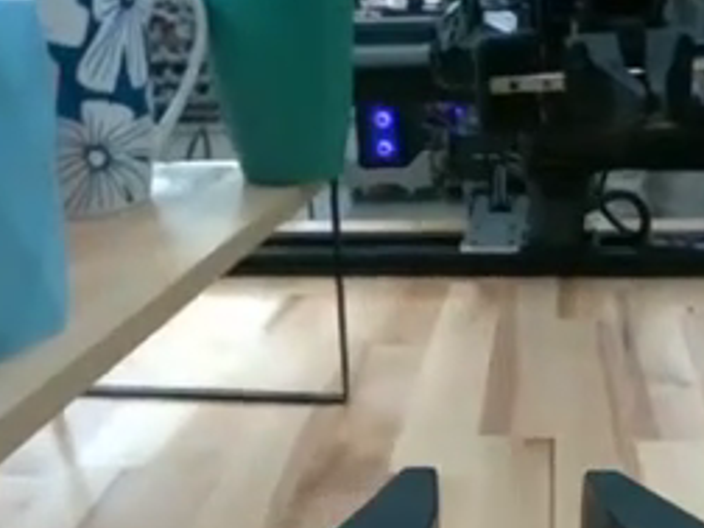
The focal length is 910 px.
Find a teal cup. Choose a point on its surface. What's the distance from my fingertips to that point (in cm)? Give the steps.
Where the fingertips would meet: at (513, 508), depth ≈ 11.0 cm
Teal cup: at (283, 9), depth ≈ 42.5 cm
Forward = object depth − fingertip depth = 42.5 − 11.0 = 31.5 cm
Right of the fingertips ≈ -7.9 cm
Down from the fingertips ≈ -17.9 cm
Straight-line distance = √(forward² + right² + down²) = √(31.5² + (-7.9)² + (-17.9)²) = 37.1 cm
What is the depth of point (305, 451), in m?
0.493
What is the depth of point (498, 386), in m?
0.560
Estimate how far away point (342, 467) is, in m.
0.471
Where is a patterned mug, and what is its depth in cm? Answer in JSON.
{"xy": [96, 4], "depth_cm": 38.7}
